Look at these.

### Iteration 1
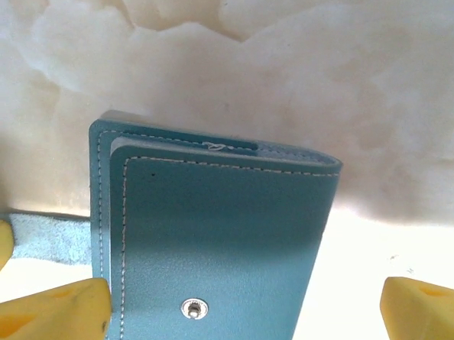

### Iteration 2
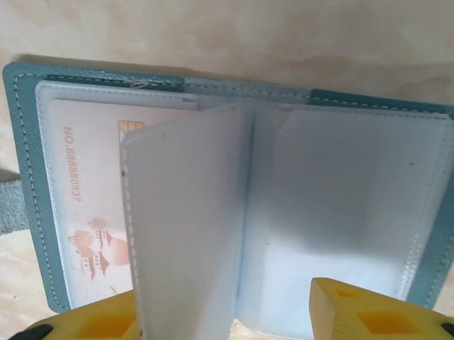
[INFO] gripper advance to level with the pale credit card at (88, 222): 1in
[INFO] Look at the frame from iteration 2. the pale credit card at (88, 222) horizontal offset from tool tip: 2in left
